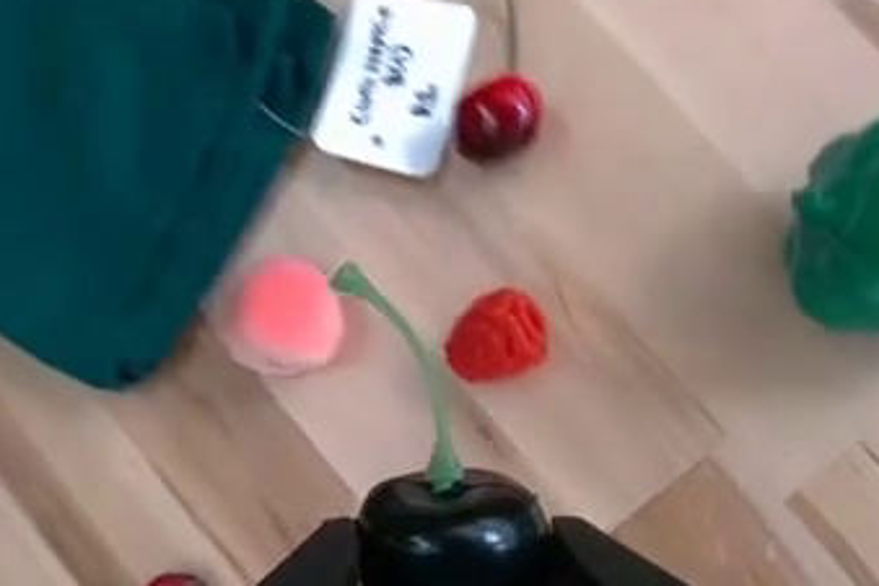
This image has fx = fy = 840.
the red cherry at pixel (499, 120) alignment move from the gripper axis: Right by 1.8 centimeters, up by 5.0 centimeters.
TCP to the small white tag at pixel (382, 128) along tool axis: 14.8 centimeters.
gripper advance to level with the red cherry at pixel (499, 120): 12.9 centimeters.
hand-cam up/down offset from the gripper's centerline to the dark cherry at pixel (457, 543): Up by 0.8 centimeters.
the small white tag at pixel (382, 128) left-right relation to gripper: Left.
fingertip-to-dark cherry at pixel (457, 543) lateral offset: Left by 0.2 centimeters.
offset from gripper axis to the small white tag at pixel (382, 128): Left by 1.1 centimeters, up by 4.7 centimeters.
